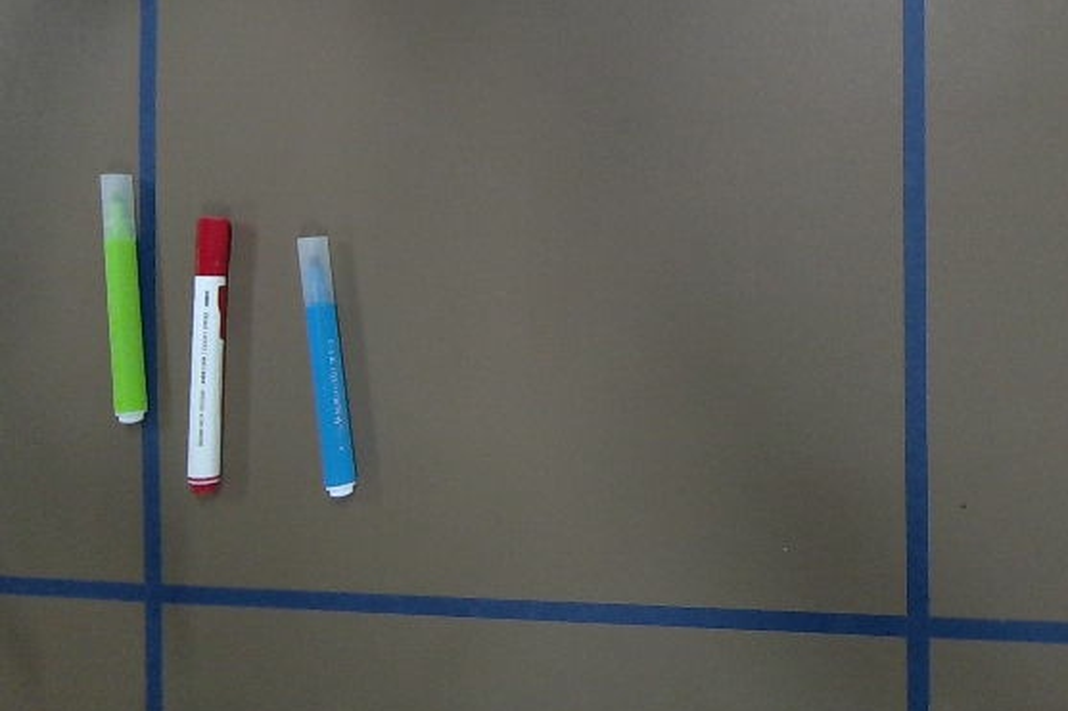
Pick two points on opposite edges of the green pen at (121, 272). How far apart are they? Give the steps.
Physical span ≈ 13.3 cm
Edges: (115, 174), (131, 423)
Apparent span = √((131 − 115)² + (423 − 174)²) = 250 px
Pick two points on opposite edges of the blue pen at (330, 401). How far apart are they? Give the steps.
Physical span ≈ 13.2 cm
Edges: (311, 239), (342, 495)
Apparent span = √((342 − 311)² + (495 − 239)²) = 258 px
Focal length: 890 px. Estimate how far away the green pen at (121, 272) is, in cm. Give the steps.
Depth = focal length × physical span / apparent span = 890 × 13.3 / 250 = 47.3 cm
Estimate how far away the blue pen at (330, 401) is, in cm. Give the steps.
Depth = focal length × physical span / apparent span = 890 × 13.2 / 258 = 45.5 cm
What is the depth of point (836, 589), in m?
0.421
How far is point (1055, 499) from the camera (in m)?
0.407
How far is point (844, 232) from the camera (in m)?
0.424
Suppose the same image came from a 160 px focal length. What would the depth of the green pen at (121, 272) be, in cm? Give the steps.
Depth = focal length × physical span / apparent span = 160 × 13.3 / 250 = 8.5 cm
